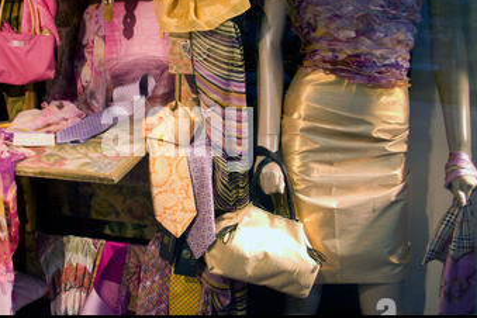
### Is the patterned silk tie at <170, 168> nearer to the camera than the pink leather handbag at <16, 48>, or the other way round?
the patterned silk tie

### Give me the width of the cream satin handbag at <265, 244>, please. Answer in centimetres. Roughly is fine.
26 cm

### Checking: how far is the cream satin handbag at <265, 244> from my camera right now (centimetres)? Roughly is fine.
136 cm

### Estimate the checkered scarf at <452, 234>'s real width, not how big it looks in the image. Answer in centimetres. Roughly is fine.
11 cm

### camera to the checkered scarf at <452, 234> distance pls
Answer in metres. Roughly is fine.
1.42 m

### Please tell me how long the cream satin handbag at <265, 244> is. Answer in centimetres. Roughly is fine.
39 cm

